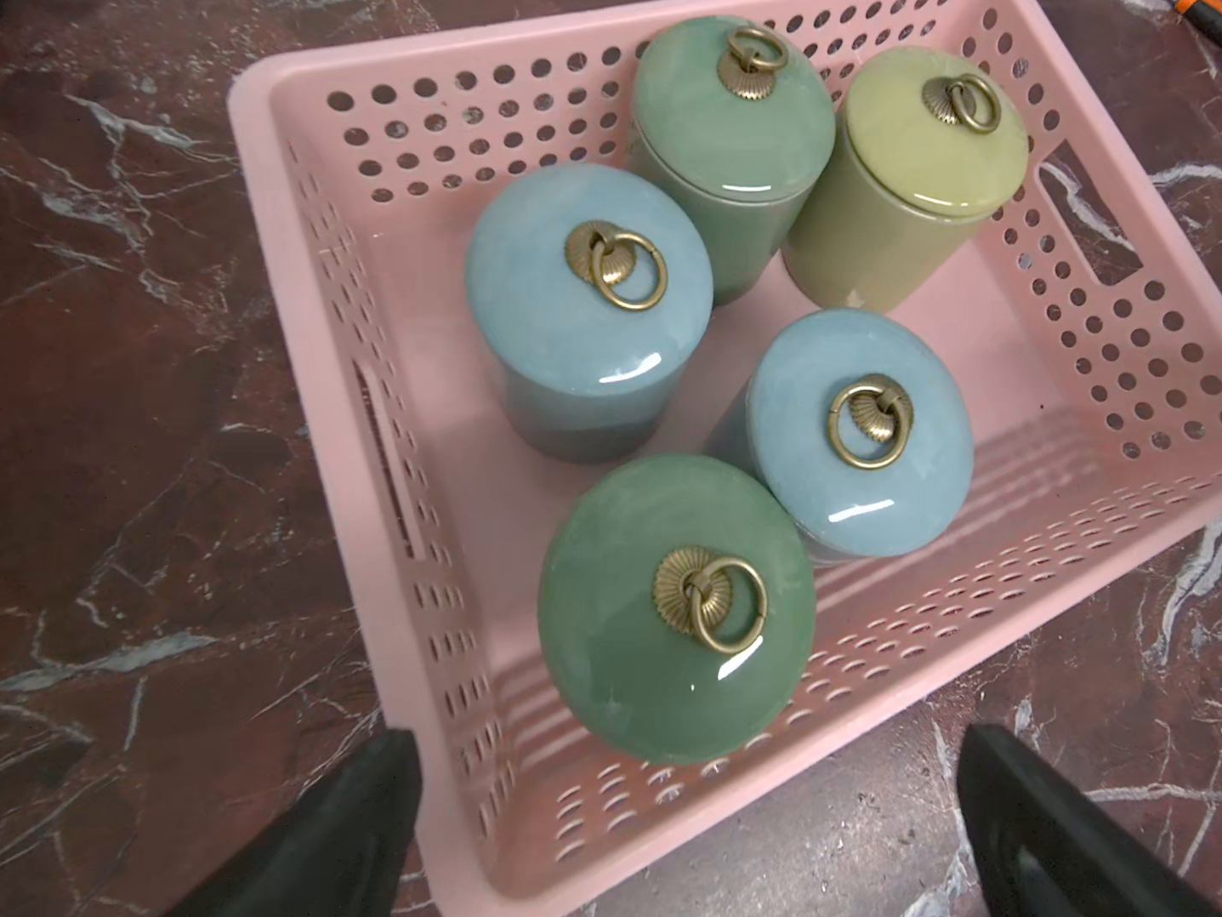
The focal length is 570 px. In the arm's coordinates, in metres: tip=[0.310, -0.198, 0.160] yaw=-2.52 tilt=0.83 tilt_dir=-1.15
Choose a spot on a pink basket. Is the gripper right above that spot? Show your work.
Pink basket: pixel (1133, 419)
Going straight down, the gripper lands at: (641, 712)
Error right in the picture ~ 0.247 m
Error up in the picture ~ 0.112 m
Picture right, in the arm's axes = (cos(yaw), sin(yaw)) = (cos(-2.52), sin(-2.52)) = (-0.813, -0.582)
Picture up, in the arm's axes = (-sin(yaw), cos(yaw)) = (0.582, -0.813)
Move = error right * picture right + error up * picture up = 0.247 * (-0.813, -0.582) + 0.112 * (0.582, -0.813) = (-0.136, -0.235) m
Target = tip + move = (0.310, -0.198) + (-0.136, -0.235) = (0.174, -0.433) m
Distance to move = sqrt((-0.136)**2 + (-0.235)**2) = 0.272 m
Lined up (within 0.02 m)? 0.272 >= 0.02, so no
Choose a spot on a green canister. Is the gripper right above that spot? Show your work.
Green canister: pixel (929, 161)
Going straight down, the gripper lands at: (641, 712)
Error right in the picture ~ 0.105 m
Error up in the picture ~ 0.179 m
Picture right, in the arm's axes = (cos(yaw), sin(yaw)) = (cos(-2.52), sin(-2.52)) = (-0.813, -0.582)
Picture up, in the arm's axes = (-sin(yaw), cos(yaw)) = (0.582, -0.813)
Move = error right * picture right + error up * picture up = 0.105 * (-0.813, -0.582) + 0.179 * (0.582, -0.813) = (0.019, -0.207) m
Target = tip + move = (0.310, -0.198) + (0.019, -0.207) = (0.329, -0.405) m
Distance to move = sqrt(0.019**2 + (-0.207)**2) = 0.208 m
Lined up (within 0.02 m)? 0.208 >= 0.02, so no
